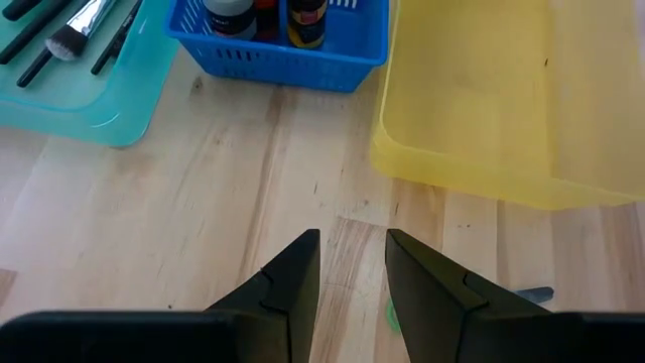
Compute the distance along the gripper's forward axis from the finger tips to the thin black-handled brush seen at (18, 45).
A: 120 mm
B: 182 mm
B: 182 mm
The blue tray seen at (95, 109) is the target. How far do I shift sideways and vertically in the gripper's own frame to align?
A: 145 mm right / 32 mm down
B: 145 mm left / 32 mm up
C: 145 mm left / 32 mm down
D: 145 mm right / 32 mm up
B: 145 mm left / 32 mm up
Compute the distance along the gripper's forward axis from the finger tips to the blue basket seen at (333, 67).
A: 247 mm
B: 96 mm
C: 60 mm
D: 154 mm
D: 154 mm
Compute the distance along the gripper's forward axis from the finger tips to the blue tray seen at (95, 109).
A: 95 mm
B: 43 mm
A: 95 mm
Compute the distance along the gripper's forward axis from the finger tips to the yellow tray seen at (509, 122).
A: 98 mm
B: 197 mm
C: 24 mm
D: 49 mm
B: 197 mm
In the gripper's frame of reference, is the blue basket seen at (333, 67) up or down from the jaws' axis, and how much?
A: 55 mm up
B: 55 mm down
A: 55 mm up
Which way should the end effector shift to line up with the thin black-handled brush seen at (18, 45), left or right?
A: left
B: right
A: left
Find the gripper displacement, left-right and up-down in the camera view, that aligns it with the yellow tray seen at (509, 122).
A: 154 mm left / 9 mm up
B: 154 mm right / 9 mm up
B: 154 mm right / 9 mm up
